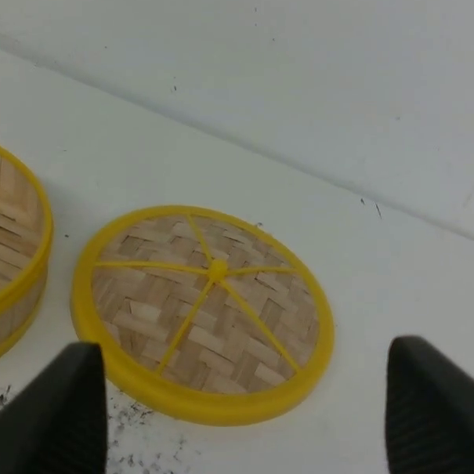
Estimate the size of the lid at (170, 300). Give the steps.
True size ≈ 21.2 cm
Edges: (81, 256), (320, 375)
Apparent size = √((320 - 81)² + (375 - 256)²) = 267 px
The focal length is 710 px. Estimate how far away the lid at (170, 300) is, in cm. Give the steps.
Depth = focal length · true size / apparent size = 710 · 21.2 / 267 = 56.4 cm
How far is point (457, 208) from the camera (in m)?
0.775
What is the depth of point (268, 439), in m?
0.514
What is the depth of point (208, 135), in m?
0.805
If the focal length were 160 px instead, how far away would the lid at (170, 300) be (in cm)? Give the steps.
Depth = focal length · true size / apparent size = 160 · 21.2 / 267 = 12.7 cm
